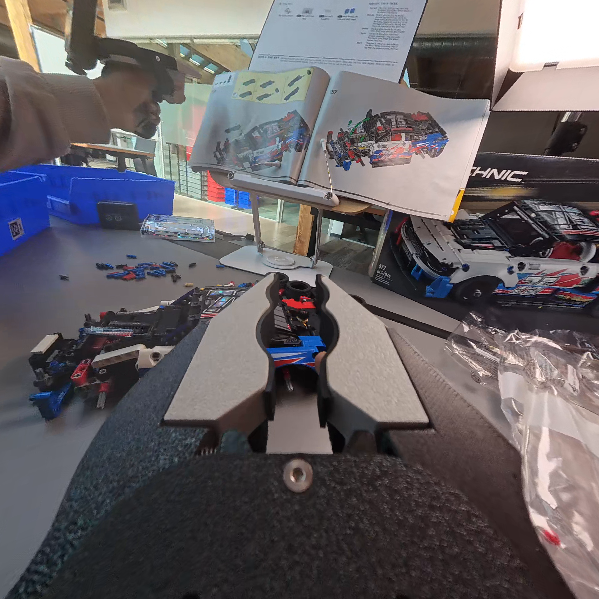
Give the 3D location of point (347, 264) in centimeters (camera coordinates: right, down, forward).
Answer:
(55.1, -40.4, 289.1)

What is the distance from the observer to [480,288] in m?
0.41

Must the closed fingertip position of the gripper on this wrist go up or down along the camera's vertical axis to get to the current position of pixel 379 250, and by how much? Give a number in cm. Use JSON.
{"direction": "up", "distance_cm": 9.2}

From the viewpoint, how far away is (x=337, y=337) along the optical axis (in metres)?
0.09

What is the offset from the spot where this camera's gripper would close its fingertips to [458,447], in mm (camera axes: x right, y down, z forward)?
(37, 49, -95)

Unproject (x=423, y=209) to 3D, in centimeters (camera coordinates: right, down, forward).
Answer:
(19.8, -14.4, 40.3)

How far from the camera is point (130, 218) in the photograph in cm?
60.0

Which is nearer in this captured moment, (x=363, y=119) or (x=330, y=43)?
(x=363, y=119)

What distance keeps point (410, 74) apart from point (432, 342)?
15.968 ft

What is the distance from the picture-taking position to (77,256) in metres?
0.44

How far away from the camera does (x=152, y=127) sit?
1.425 ft

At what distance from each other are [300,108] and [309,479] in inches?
20.27

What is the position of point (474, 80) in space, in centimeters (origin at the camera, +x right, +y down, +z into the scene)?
(234.6, -294.1, 337.8)

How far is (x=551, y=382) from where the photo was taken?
0.23m

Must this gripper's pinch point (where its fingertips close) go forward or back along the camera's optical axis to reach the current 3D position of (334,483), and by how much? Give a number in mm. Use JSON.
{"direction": "back", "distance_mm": 104}

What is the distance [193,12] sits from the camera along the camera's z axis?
12.231ft

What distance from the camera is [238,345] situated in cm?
8.5

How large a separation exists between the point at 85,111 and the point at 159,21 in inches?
231.28

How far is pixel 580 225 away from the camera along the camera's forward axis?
321 mm

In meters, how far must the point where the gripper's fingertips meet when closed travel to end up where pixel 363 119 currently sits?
0.39

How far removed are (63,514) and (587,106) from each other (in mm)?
560

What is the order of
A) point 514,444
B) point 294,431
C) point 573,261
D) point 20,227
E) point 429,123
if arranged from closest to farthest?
point 294,431
point 514,444
point 573,261
point 429,123
point 20,227

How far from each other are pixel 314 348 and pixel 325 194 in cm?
28.2

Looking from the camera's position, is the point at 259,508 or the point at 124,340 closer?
the point at 259,508

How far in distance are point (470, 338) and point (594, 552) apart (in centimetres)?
24.9

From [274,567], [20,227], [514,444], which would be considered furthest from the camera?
[20,227]

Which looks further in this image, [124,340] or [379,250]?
[379,250]
